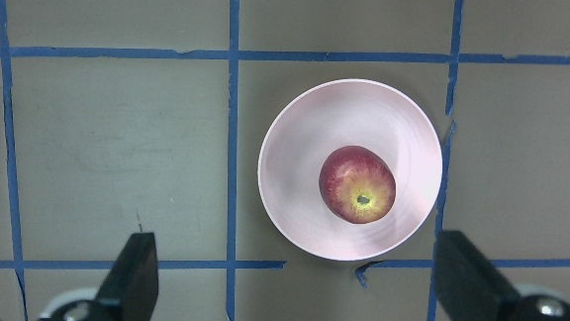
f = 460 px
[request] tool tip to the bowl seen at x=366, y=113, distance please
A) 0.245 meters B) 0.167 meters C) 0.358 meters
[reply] C)
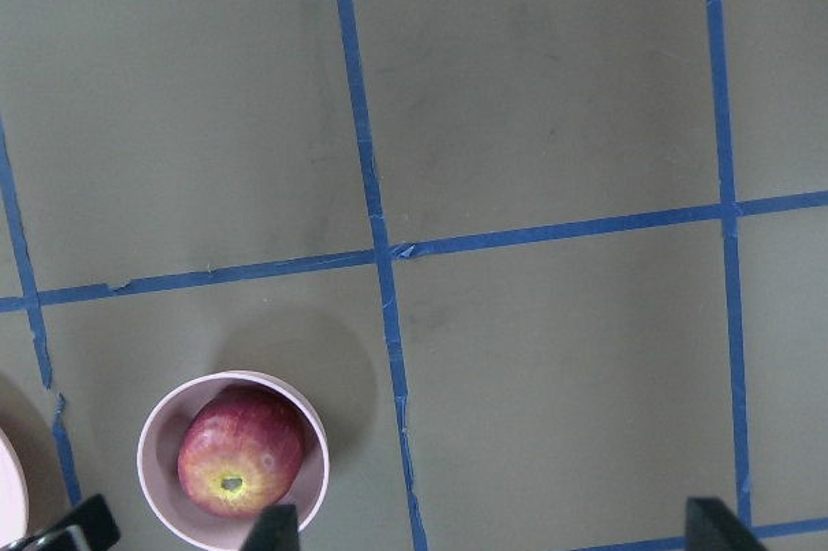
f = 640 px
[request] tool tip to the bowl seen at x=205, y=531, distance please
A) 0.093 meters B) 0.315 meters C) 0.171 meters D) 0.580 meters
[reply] B)
